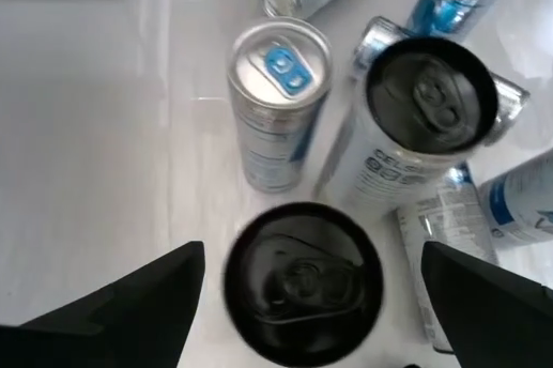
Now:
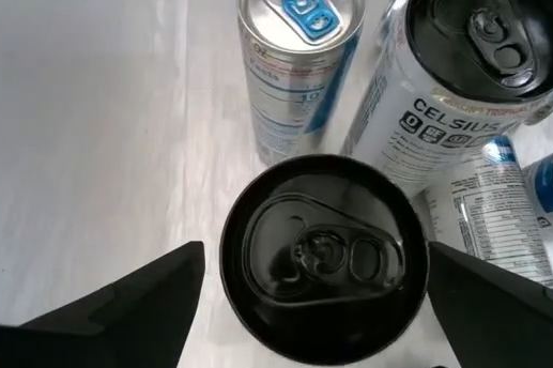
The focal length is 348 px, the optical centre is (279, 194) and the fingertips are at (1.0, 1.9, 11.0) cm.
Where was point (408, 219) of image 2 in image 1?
[367, 251]
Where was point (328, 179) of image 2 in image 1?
[307, 220]
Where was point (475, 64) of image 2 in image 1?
[420, 123]
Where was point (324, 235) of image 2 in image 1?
[304, 266]
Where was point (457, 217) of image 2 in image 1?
[422, 233]
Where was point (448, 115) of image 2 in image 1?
[401, 162]
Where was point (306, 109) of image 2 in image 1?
[288, 146]
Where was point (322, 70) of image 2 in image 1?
[300, 119]
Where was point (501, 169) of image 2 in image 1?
[458, 190]
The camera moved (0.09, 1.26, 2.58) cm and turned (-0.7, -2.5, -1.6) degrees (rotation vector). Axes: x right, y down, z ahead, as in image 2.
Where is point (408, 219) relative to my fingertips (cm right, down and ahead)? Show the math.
In image 1: (367, 251)
Lens distortion: small
Corrected for the turn = (367, 251) rotated by (0.7, 2.5, 1.6) degrees = (382, 250)
Disparity in y = 250 - 219 = 31 px
Pixels from centre = 250 - 194 = 56 px
Depth = (focal length * move down - pixels from centre * move ahead) / disparity = (348 * 1.26 - 56 * 2.58) / 31 = (438.48 - 144.48) / 31 = 294 / 31 = 9.5 cm
Right of the camera = (x - centre x) * depth / focal length = (408 - 279) * 9.5 / 348 = 3.5 cm
Down from the camera = (y - centre y) * depth / focal length = (219 - 194) * 9.5 / 348 = 0.7 cm
Offset = (right, down, depth) - fingertips = (3.5, 0.7, 9.5) - (1.0, 1.9, 11.0) = (2.5, -1.2, -1.5) cm
Between the fingers? maybe
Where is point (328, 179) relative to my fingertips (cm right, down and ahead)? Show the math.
In image 1: (307, 220)
Lens distortion: small
Corrected for the turn = (307, 220) rotated by (0.7, 2.5, 1.6) degrees = (322, 217)
Disparity in y = 217 - 179 = 38 px
Pixels from centre = 217 - 194 = 23 px
Depth = (focal length * move down - pixels from centre * move ahead) / disparity = (348 * 1.26 - 23 * 2.58) / 38 = (438.48 - 59.34) / 38 = 379.14 / 38 = 10.0 cm
Right of the camera = (x - centre x) * depth / focal length = (328 - 279) * 10.0 / 348 = 1.4 cm
Down from the camera = (y - centre y) * depth / focal length = (179 - 194) * 10.0 / 348 = -0.4 cm
Offset = (right, down, depth) - fingertips = (1.4, -0.4, 10.0) - (1.0, 1.9, 11.0) = (0.4, -2.3, -1.0) cm
Between the fingers? no
